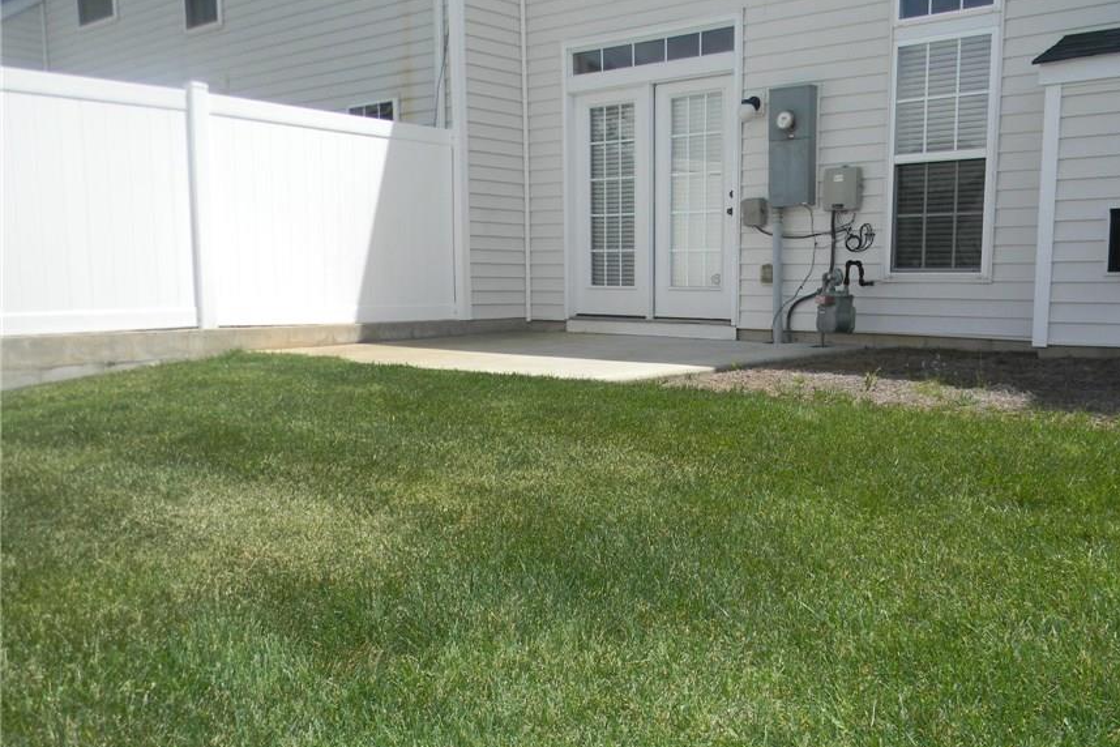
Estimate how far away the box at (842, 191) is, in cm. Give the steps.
Edge pixels: (842, 164), (842, 212)
Physical size ≈ 36.4 cm
Size in pixels = 212 − 164 = 48 px
Focal length ≈ 1080 px
Distance from the camera = focal length × physical size / size in pixels = 1080 × 36.4 / 48 = 819.0 cm
